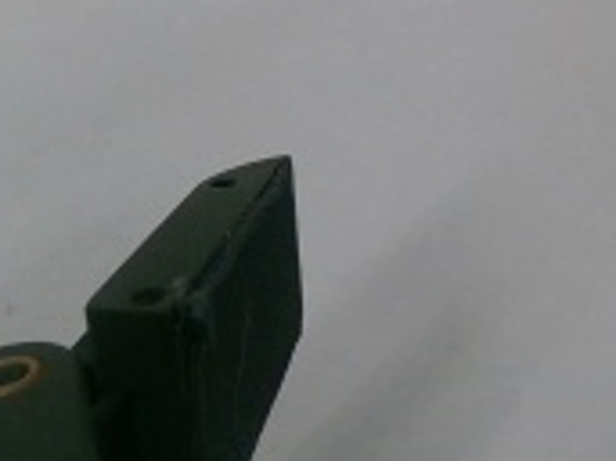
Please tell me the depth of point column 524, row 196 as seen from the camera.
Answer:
The depth is 7.1 in.
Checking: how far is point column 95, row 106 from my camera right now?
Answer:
It's roughly 7.3 in from the lens.
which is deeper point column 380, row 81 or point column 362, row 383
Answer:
Point column 380, row 81 sits farther back.
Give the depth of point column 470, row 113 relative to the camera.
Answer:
7.5 in.
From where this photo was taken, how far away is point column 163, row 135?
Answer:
Maybe 7.2 in.
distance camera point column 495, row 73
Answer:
Depth: 7.8 in.
